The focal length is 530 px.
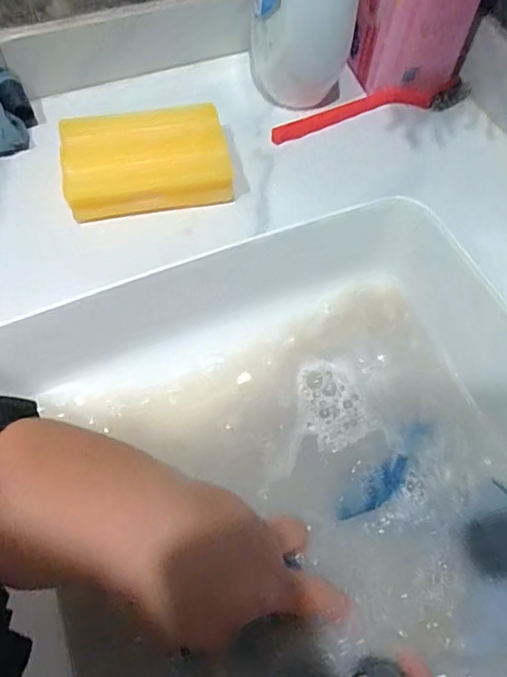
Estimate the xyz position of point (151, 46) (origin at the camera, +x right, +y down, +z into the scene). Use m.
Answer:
(-0.078, -0.223, 0.407)

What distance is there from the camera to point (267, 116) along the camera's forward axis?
404 millimetres

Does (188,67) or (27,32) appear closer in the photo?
(27,32)

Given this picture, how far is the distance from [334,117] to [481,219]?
0.436 ft

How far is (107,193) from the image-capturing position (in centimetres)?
33.6

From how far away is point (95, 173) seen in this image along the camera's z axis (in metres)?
0.338

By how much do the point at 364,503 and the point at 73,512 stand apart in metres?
0.193

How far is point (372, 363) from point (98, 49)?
307mm

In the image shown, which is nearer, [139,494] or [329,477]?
[139,494]

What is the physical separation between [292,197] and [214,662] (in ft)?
0.943

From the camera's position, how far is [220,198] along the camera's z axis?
1.174 ft

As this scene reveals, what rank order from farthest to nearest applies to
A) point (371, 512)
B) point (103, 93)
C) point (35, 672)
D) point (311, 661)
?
point (103, 93) → point (371, 512) → point (311, 661) → point (35, 672)

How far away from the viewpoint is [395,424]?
363 millimetres

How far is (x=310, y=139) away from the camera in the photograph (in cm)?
39.5

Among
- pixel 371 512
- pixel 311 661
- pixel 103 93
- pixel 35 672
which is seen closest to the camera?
pixel 35 672

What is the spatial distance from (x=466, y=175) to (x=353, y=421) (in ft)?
0.659

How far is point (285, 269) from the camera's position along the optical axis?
37.5 centimetres

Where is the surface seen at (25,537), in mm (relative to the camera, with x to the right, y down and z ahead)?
(-87, 76, 203)

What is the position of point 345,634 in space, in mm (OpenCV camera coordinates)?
(51, 163, 294)

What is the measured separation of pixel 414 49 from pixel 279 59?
98 mm

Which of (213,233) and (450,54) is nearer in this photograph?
(213,233)

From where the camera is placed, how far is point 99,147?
344 mm

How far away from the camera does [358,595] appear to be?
1.007ft
